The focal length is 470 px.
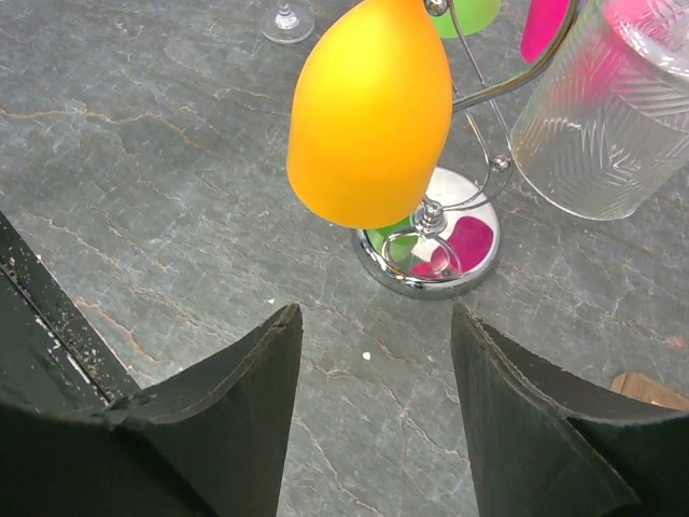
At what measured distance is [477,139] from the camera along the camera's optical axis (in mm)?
523

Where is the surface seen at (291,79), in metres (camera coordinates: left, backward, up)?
(0.062, -0.561, 0.214)

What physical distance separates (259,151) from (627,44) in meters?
0.406

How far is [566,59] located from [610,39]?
0.066 feet

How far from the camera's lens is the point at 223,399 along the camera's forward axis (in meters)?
0.078

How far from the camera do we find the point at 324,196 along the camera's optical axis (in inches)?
9.40

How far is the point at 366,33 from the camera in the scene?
0.593 feet

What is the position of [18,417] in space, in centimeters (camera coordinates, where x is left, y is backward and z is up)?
(2.7, -4.1, -1.3)

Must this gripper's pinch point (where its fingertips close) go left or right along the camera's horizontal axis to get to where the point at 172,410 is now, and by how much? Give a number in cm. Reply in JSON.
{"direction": "left", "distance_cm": 3.6}

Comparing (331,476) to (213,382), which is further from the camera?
(331,476)

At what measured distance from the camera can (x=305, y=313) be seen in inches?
16.43

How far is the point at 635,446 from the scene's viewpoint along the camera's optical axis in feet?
0.142

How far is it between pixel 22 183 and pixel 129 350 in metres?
0.217

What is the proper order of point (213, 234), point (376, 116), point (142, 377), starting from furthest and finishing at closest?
point (213, 234), point (142, 377), point (376, 116)

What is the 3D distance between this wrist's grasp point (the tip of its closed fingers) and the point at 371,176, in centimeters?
8.8

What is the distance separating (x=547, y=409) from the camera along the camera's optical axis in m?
0.065

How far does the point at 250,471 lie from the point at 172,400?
26 millimetres

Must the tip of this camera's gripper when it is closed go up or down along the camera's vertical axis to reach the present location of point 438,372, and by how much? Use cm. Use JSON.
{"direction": "down", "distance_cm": 8.0}

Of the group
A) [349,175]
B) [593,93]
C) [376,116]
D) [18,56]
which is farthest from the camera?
[18,56]

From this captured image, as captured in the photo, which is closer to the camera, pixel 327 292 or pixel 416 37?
pixel 416 37

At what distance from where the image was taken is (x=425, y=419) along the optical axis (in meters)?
0.375

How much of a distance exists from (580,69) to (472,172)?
343mm

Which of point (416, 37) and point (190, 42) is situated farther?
point (190, 42)

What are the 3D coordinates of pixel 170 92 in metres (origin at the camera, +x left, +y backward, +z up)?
(0.196, -0.543, 0.189)

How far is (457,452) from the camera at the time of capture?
0.363 metres

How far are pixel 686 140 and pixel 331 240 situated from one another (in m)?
0.326

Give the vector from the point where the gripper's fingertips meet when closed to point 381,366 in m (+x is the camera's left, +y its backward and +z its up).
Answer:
(-0.022, -0.247, -0.075)
